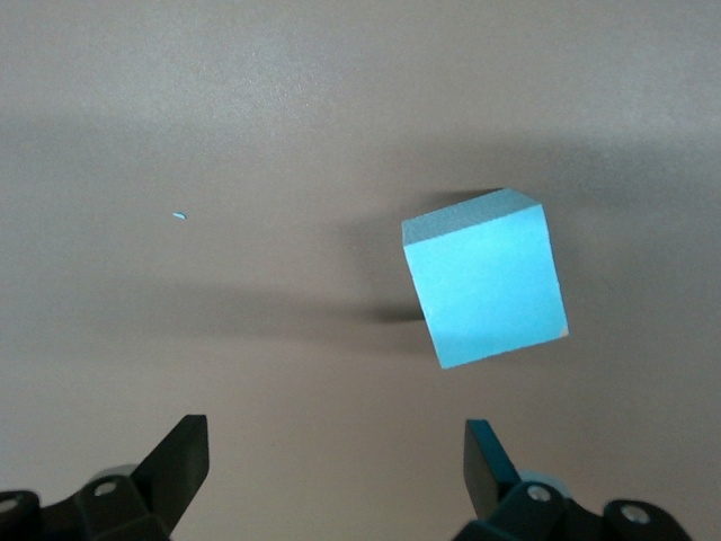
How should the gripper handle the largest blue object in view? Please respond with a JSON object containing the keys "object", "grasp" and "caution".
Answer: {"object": "light blue cube", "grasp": "Rotate the gripper to align with the cube, then close the fingers on two opposite side faces.", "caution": "Use gentle, even pressure, as the material may be soft, and avoid gripping at the corners."}
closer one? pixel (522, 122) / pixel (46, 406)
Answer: Pixel (522, 122)
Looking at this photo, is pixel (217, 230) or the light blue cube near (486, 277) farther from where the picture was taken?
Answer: Pixel (217, 230)
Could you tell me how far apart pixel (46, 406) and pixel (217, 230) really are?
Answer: 0.183 m
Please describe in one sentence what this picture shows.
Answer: A light blue cube rests on a plain greyish-beige surface beside a tiny blue fragment, with the two dark fingers of a gripper visible at the bottom edge.
